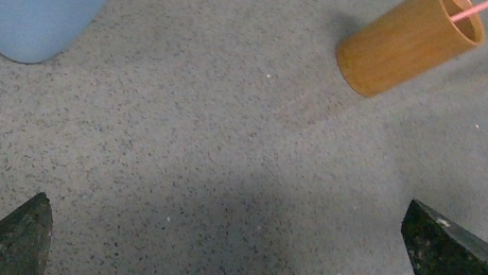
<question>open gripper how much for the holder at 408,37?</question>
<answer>7.4 cm</answer>
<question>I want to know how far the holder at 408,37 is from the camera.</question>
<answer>42.9 cm</answer>
